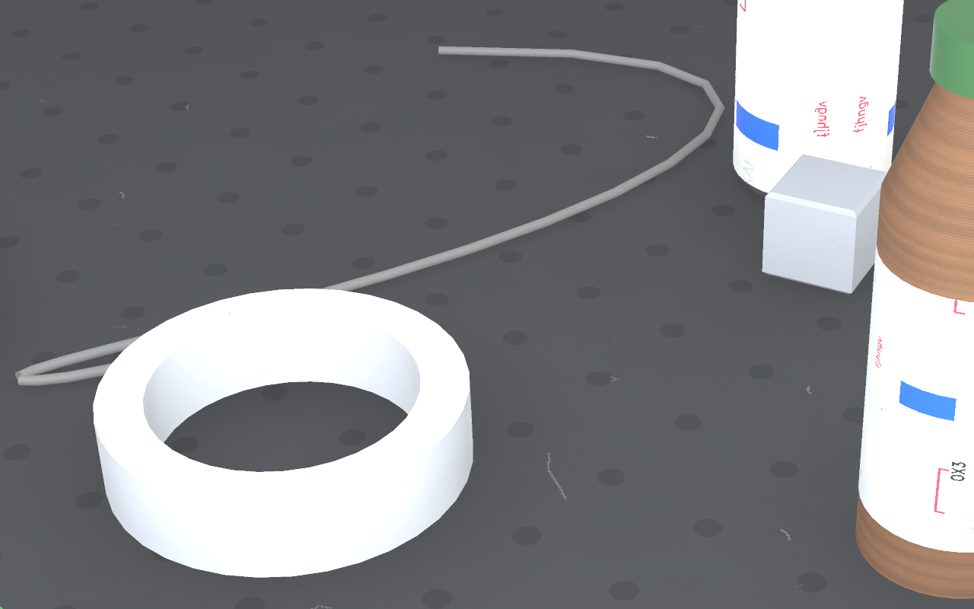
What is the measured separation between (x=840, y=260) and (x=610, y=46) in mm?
195

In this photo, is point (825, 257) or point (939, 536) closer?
point (939, 536)

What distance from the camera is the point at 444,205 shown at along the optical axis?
0.69 metres

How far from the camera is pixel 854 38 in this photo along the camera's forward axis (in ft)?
2.12

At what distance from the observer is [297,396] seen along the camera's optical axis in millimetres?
600

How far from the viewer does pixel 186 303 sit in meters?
0.65

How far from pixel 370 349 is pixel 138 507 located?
8.9 centimetres

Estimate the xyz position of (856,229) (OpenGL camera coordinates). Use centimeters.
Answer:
(11.2, 2.3, -62.2)

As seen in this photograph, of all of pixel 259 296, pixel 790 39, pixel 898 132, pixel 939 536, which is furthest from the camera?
pixel 898 132

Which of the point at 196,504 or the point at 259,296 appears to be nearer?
the point at 196,504

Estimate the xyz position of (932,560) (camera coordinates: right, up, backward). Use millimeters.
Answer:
(111, -64, -510)

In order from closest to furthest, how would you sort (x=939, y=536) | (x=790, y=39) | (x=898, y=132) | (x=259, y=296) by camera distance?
(x=939, y=536) → (x=259, y=296) → (x=790, y=39) → (x=898, y=132)

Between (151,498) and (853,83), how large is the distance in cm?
26.7

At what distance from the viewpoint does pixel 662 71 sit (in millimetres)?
771

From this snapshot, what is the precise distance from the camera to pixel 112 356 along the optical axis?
0.62 meters

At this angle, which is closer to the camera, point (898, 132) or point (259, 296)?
point (259, 296)

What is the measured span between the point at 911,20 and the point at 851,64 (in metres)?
0.16

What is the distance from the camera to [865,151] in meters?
0.67

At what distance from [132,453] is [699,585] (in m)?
0.15

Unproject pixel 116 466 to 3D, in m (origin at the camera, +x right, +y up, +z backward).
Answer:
(-0.097, -0.042, -0.538)

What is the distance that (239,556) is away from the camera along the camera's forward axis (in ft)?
1.74

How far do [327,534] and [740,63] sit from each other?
23.6 cm

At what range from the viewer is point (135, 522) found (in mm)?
543
